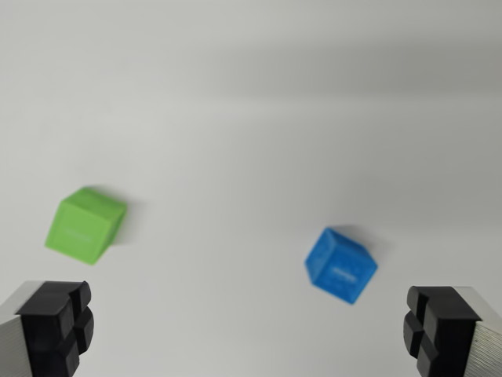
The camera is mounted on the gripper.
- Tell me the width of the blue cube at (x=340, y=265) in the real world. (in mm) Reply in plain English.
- The real width of the blue cube at (x=340, y=265) is roughly 75 millimetres.
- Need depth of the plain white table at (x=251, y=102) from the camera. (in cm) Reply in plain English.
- Looking through the camera, the plain white table at (x=251, y=102) is about 43.0 centimetres away.
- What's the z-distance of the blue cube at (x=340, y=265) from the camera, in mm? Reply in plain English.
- Seen from the camera, the blue cube at (x=340, y=265) lies at a depth of 425 millimetres.
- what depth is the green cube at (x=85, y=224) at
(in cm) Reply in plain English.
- The camera is separated from the green cube at (x=85, y=224) by 40.2 centimetres.
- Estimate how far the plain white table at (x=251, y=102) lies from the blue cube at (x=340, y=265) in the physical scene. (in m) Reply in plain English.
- The real-world distance between the blue cube at (x=340, y=265) and the plain white table at (x=251, y=102) is approximately 0.199 metres.
